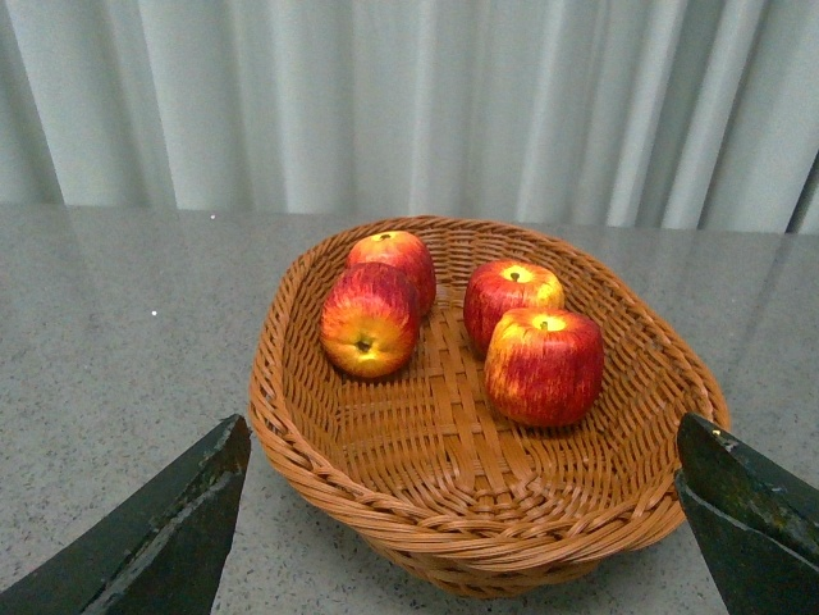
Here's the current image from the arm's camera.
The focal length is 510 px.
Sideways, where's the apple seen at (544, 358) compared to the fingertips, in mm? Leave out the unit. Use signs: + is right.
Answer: 63
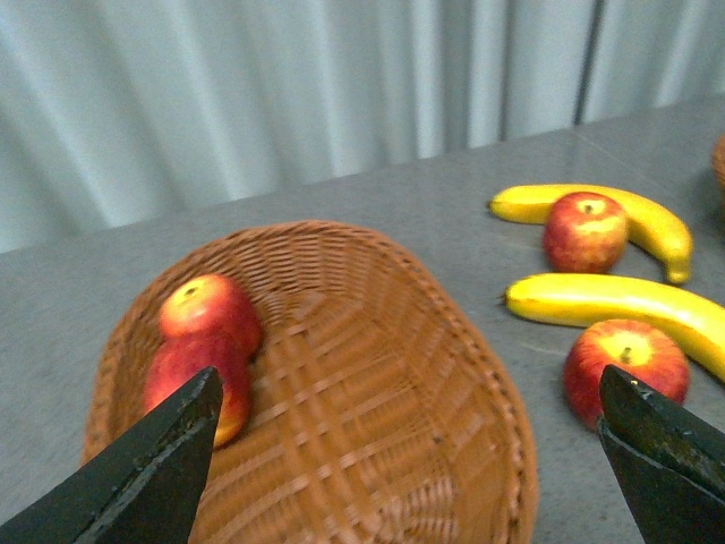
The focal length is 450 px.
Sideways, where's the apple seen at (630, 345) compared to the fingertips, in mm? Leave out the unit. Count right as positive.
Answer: 152
